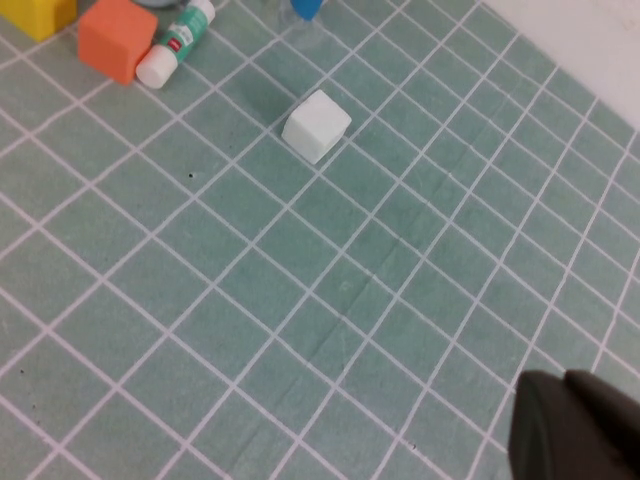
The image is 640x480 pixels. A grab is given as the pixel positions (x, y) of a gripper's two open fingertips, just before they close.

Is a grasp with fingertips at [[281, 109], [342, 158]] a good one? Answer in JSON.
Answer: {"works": true}

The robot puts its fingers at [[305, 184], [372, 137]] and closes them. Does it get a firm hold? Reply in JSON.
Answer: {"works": false, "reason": "slips"}

